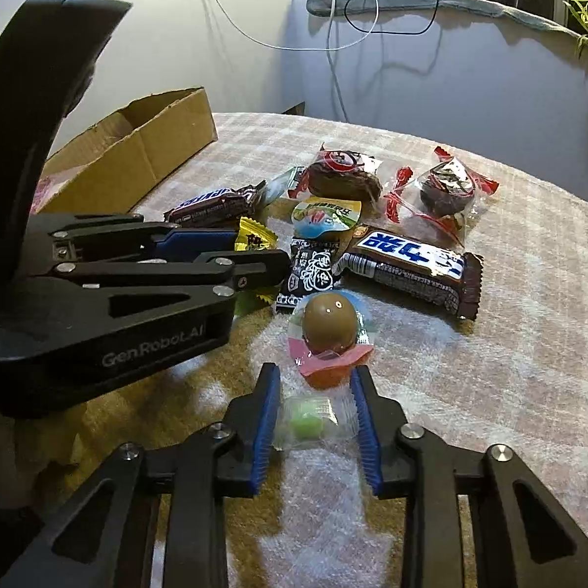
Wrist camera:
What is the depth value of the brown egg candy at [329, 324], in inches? 5 inches
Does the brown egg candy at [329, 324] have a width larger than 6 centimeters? no
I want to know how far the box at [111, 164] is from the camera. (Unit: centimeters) 19 centimeters
